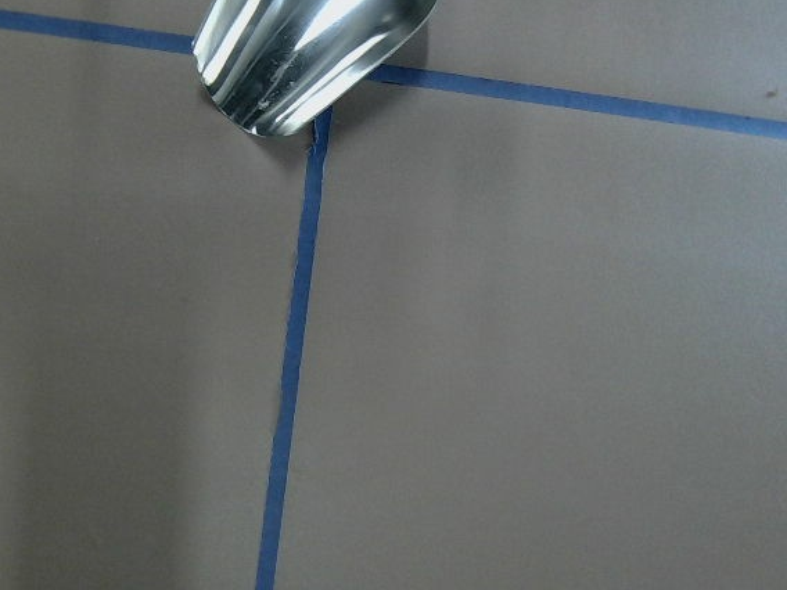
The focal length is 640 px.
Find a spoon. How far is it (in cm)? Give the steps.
Position in the image: (317, 2)
Endpoints: (200, 30), (414, 30)
Span in pixels = 414 − 200 = 214 px
Physical span ≈ 11.3 cm
Distance = focal length × physical span ÷ span in pixels = 640 × 11.3 ÷ 214 = 33.8 cm
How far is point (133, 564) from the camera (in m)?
0.351
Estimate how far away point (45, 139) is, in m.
0.345
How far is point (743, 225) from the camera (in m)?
0.376
